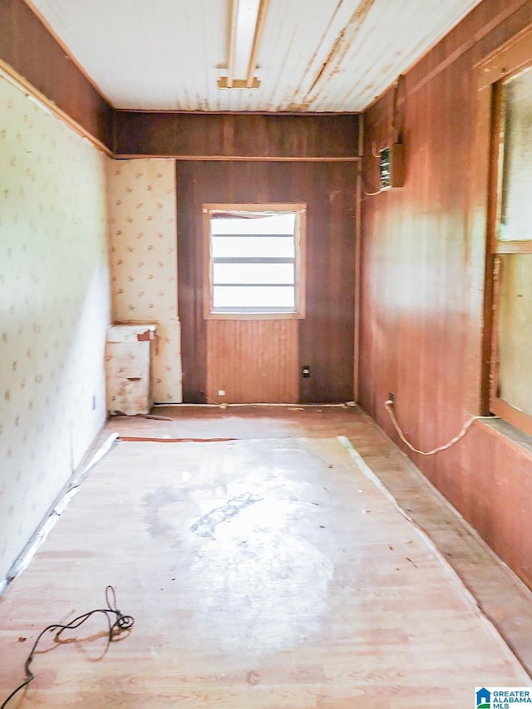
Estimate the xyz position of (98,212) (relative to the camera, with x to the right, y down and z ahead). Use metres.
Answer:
(-1.37, -1.16, 5.08)

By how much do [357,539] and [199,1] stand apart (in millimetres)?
2811

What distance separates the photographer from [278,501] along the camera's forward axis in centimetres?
360

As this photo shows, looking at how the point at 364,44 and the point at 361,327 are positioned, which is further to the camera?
the point at 361,327

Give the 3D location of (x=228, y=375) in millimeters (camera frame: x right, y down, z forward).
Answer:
(-361, 198, 5914)

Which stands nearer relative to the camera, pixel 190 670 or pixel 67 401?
pixel 190 670

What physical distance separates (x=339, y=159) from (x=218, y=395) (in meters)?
2.46

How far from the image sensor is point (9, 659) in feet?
7.24

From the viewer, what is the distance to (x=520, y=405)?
2834 mm

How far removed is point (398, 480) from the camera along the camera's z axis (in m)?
3.95

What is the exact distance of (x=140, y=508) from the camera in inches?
138

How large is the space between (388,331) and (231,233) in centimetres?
185

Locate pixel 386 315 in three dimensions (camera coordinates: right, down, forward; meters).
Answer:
(0.95, -0.31, 4.90)

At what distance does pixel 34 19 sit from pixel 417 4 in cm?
196

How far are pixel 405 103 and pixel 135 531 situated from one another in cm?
332

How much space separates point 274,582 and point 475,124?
243 cm

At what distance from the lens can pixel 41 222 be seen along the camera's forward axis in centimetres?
340

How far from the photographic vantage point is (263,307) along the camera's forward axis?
233 inches

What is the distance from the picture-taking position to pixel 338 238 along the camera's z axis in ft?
19.0

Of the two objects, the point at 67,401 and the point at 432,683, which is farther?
the point at 67,401

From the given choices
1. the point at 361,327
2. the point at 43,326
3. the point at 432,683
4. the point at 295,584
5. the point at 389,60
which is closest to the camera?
the point at 432,683

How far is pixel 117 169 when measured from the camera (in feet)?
18.2

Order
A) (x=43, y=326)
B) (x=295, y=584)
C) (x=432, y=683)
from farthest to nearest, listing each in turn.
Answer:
(x=43, y=326) > (x=295, y=584) > (x=432, y=683)
